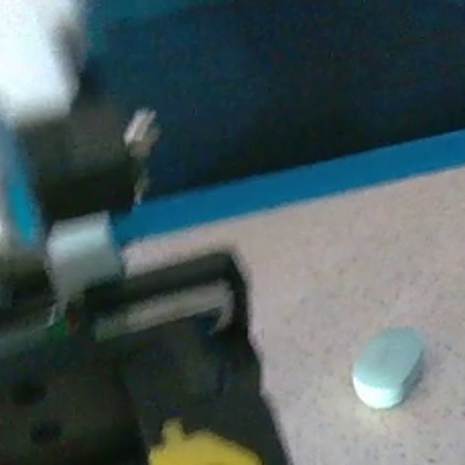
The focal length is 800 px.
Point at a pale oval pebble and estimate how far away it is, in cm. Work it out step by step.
Location: (388, 368)
Endpoints: (388, 327), (388, 409)
Size in the image = 409 − 327 = 82 px
Real size ≈ 5.8 cm
Depth = focal length × real size ÷ size in the image = 800 × 5.8 ÷ 82 = 56.6 cm
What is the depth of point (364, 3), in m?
0.69
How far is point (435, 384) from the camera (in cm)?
55.3
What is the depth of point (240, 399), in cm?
15.8
